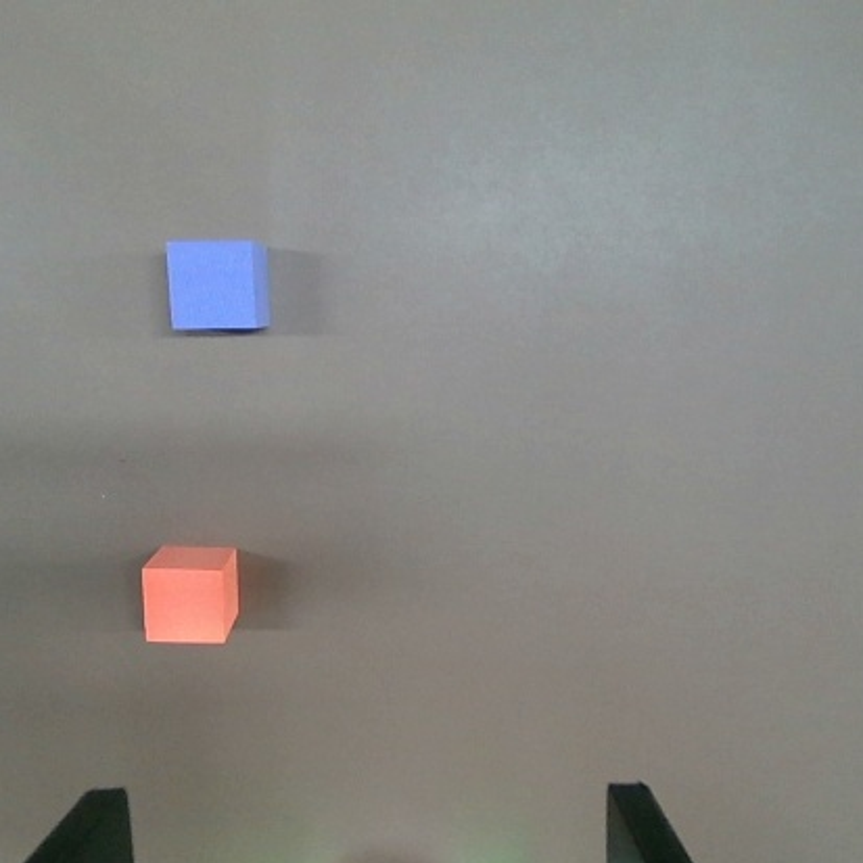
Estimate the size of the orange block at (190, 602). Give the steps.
Physical size ≈ 7.6 cm
Edge pixels: (190, 548), (190, 642)
Size in the image = 642 - 548 = 94 px
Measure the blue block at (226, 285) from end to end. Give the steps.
Physical size ≈ 6.7 cm
Edge pixels: (170, 285), (266, 285)
Size in the image = 266 - 170 = 96 px
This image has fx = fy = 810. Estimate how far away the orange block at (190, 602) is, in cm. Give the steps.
Distance = focal length × physical size / size in the image = 810 × 7.6 / 94 = 65.5 cm
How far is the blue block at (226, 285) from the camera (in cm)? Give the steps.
Distance = focal length × physical size / size in the image = 810 × 6.7 / 96 = 56.5 cm
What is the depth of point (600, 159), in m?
0.601
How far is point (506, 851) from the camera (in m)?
0.751
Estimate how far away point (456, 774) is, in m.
0.730
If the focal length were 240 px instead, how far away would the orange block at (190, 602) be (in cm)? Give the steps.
Distance = focal length × physical size / size in the image = 240 × 7.6 / 94 = 19.4 cm
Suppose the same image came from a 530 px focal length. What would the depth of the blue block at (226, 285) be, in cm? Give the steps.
Distance = focal length × physical size / size in the image = 530 × 6.7 / 96 = 37.0 cm
